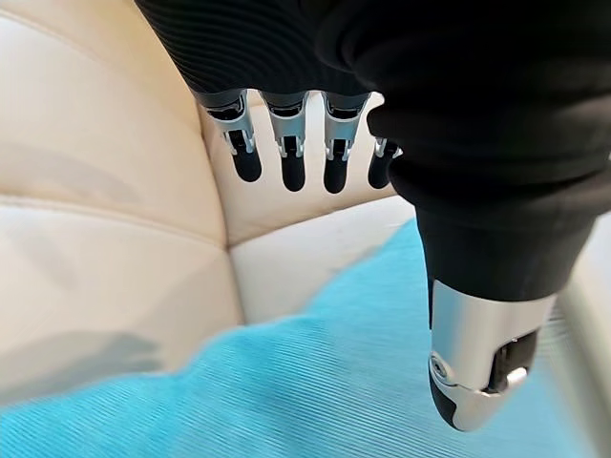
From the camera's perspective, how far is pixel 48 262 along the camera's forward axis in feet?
0.66

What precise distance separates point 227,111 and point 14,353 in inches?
7.08

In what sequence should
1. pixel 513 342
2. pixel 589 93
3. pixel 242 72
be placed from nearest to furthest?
1. pixel 589 93
2. pixel 513 342
3. pixel 242 72

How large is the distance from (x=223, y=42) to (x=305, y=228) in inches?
11.91

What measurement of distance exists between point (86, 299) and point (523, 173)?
0.851 feet

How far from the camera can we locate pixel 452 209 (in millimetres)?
51

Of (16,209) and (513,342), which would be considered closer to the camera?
(513,342)

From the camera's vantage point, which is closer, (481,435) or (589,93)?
(589,93)

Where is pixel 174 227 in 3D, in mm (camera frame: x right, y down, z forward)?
(-146, -20, 317)

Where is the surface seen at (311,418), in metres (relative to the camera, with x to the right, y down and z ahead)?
(0.000, 0.079, 0.137)

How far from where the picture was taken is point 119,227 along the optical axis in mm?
257

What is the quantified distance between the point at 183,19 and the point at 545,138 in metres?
0.07

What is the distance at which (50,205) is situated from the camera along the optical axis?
0.706 ft

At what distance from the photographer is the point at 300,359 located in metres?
0.15

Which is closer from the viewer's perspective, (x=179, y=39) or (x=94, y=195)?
(x=179, y=39)

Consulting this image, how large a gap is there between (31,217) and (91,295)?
0.214ft

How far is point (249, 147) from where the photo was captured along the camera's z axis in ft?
0.53

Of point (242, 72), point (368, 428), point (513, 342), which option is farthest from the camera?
point (368, 428)

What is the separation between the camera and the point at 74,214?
22.8 cm

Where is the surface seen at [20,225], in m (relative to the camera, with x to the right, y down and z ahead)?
(-0.191, -0.014, 0.195)

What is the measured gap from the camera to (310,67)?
0.08 m

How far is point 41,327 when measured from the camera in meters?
0.18
